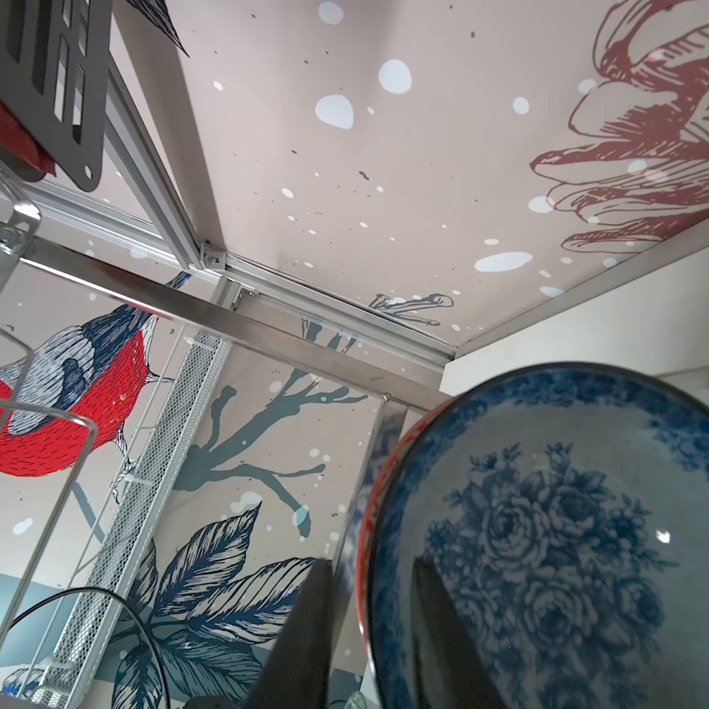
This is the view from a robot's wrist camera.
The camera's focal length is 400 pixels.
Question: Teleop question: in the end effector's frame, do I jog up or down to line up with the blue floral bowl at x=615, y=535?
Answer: down

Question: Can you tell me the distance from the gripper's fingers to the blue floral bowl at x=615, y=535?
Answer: roughly 10.0cm

